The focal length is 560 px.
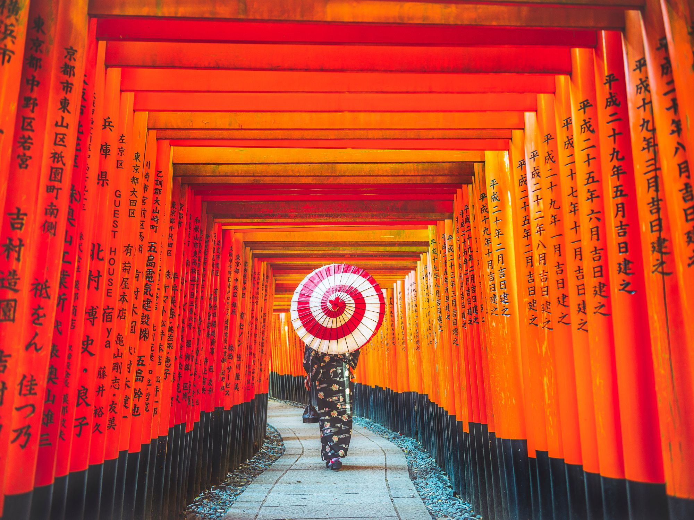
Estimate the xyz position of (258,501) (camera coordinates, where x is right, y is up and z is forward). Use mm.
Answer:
(-1000, -2726, 6285)

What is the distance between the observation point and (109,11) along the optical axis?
3219mm

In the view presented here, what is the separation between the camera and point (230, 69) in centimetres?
389

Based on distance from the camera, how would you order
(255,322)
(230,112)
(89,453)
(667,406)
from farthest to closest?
(255,322)
(230,112)
(89,453)
(667,406)

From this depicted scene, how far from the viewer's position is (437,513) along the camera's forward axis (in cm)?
594

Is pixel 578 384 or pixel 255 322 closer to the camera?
pixel 578 384

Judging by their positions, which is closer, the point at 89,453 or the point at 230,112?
the point at 89,453

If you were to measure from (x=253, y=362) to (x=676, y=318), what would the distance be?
28.7 feet

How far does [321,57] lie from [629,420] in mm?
2956

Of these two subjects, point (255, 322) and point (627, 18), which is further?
point (255, 322)

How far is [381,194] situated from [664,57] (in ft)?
14.5

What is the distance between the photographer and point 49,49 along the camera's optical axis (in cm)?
279

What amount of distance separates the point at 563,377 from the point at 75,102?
3458 millimetres

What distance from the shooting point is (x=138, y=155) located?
15.4ft

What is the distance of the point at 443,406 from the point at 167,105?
5.56 m

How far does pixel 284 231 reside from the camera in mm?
9070

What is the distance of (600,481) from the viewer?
3.24 m

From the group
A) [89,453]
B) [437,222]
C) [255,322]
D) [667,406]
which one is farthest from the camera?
[255,322]

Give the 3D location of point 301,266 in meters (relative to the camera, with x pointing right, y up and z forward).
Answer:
(-1.02, -0.15, 12.31)

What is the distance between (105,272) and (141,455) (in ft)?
6.29

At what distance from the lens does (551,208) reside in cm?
394

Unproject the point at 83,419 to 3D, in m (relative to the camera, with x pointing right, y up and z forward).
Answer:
(-1.72, -1.05, 3.65)

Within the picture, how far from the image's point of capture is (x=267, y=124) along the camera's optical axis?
491 cm
